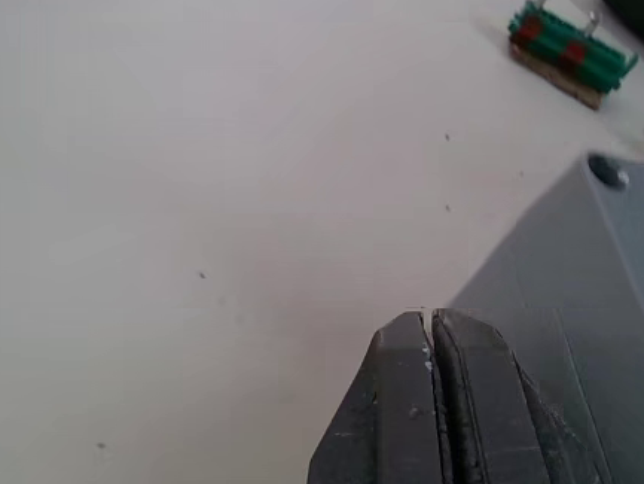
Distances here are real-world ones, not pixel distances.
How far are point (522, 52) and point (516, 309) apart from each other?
159mm

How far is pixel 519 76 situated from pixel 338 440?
0.616 feet

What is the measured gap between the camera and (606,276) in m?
0.079

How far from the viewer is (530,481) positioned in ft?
0.187

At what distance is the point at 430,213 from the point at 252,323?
0.061m

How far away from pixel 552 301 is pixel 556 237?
0.010 meters

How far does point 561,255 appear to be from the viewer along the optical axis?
0.290ft

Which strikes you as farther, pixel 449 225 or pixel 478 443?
pixel 449 225

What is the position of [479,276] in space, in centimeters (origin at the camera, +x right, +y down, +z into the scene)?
(3.0, 0.7, 11.0)

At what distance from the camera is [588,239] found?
3.32 inches

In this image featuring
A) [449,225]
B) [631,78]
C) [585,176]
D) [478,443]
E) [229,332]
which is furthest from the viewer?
[631,78]

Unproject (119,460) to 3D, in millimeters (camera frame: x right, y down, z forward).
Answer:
(-34, 37, 100)

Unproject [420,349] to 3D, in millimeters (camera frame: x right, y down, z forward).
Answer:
(14, 15, 79)

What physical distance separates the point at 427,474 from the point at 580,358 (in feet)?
0.112

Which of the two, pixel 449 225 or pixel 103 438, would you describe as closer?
pixel 103 438

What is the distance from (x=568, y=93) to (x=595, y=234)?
15.8 centimetres

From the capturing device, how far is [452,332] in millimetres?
82

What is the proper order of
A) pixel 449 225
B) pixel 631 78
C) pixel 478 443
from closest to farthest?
pixel 478 443
pixel 449 225
pixel 631 78

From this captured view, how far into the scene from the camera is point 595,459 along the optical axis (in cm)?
7.0

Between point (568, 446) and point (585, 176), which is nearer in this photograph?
point (568, 446)

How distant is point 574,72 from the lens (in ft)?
0.730

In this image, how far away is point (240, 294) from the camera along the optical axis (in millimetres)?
126

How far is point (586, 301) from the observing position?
0.081 m
